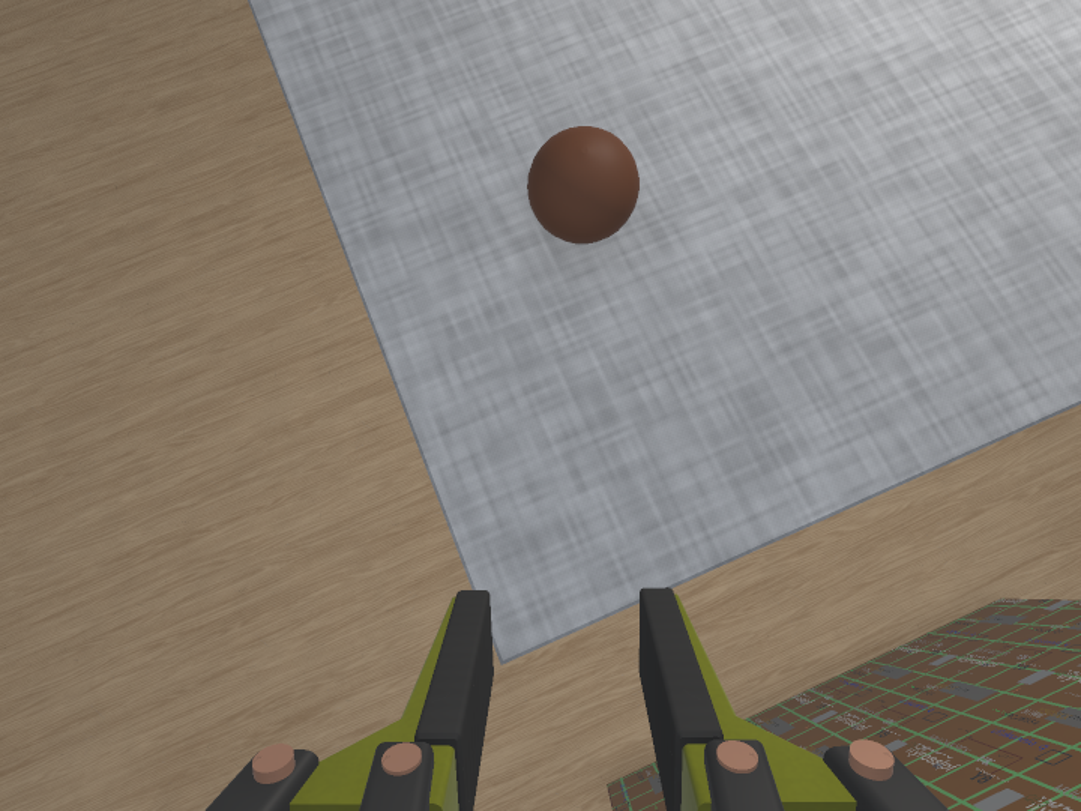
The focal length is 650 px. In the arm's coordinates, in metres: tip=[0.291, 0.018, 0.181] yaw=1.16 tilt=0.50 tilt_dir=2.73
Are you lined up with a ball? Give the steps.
Ball: pixel (583, 185)
Spot straight below the gripper: (564, 604)
Gap right in the picture ~ 0.016 m
Gap up in the picture ~ 0.222 m
Picture right, in the arm's axes = (cos(yaw), sin(yaw)) = (cos(1.16), sin(1.16)) = (0.399, 0.917)
Picture up, in the arm's axes = (-sin(yaw), cos(yaw)) = (-0.917, 0.399)
Move = gap right * picture right + gap up * picture up = 0.016 * (0.399, 0.917) + 0.222 * (-0.917, 0.399) = (-0.197, 0.103) m
New position = tip + move = (0.291, 0.018) + (-0.197, 0.103) = (0.094, 0.121) m
Distance to move = sqrt((-0.197)**2 + 0.103**2) = 0.222 m
Lined up (within 0.02 m)? 0.222 >= 0.02, so no
